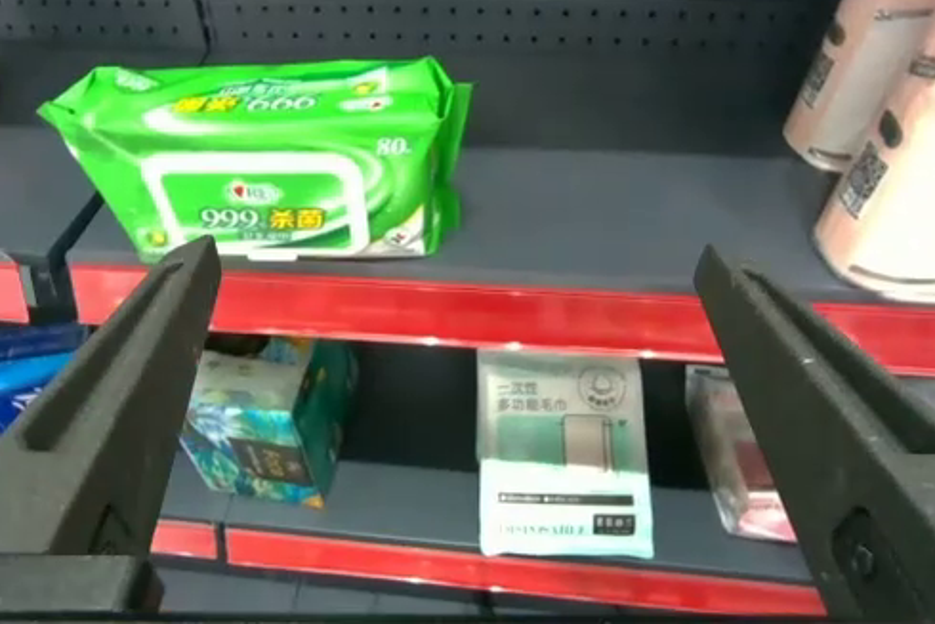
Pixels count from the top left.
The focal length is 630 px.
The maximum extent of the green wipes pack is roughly 197mm.
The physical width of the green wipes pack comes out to 105mm.
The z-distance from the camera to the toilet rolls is 288mm.
